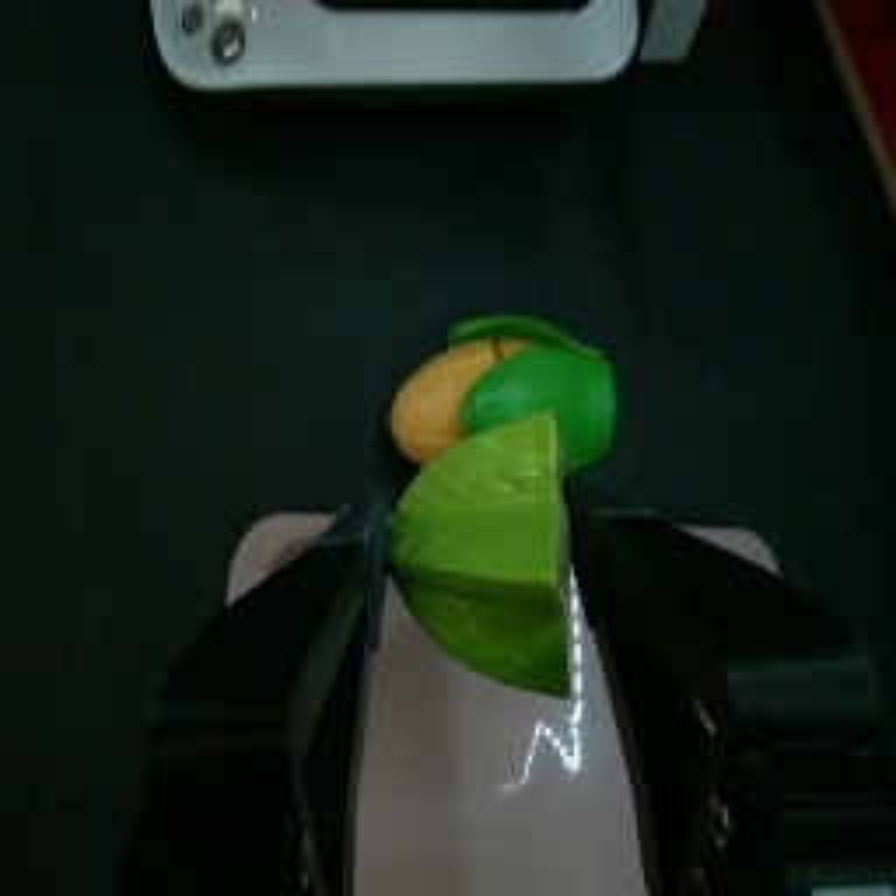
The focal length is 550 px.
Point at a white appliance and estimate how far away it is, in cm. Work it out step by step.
Pixel: (404, 33)
Endpoints: (159, 45), (635, 45)
Size in pixels = 635 - 159 = 476 px
True size ≈ 16.3 cm
Distance = focal length · true size / size in pixels = 550 · 16.3 / 476 = 18.8 cm
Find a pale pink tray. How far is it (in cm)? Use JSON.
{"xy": [530, 789], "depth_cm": 19.6}
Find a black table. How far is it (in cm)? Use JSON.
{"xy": [211, 316], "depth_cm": 20.0}
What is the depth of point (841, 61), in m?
0.246
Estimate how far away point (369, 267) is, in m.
0.211
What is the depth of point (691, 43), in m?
0.246
